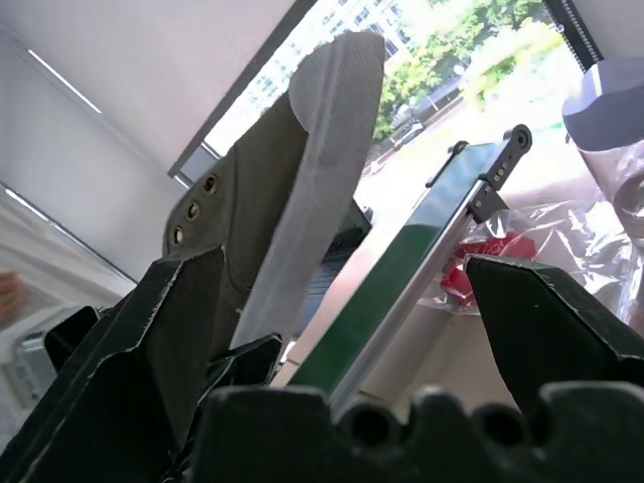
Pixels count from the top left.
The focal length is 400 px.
depth at the surface at (425, 263) ... 15.8 inches.
distance from camera to the surface at (554, 346) ... 2.7 inches.
estimated depth of the surface at (330, 193) ... 6.2 inches.
closest to lens, the surface at (475, 148) or the surface at (550, 229) ... The surface at (550, 229).
